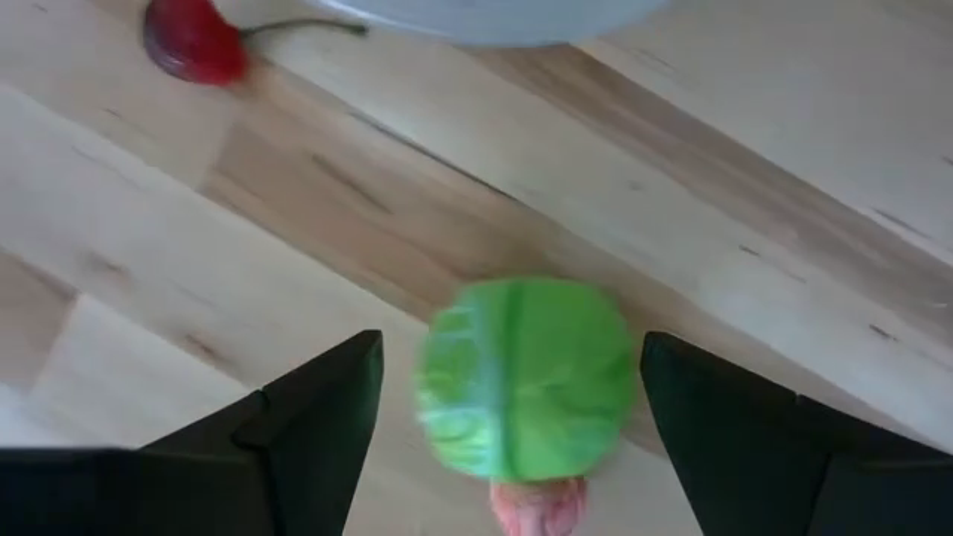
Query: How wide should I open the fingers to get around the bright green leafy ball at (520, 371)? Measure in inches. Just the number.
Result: 2.0
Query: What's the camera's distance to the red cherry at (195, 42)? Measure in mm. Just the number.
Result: 121
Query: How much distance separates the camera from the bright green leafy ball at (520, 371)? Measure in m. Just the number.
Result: 0.099
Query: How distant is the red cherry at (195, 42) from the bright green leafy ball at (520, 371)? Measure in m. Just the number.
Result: 0.115
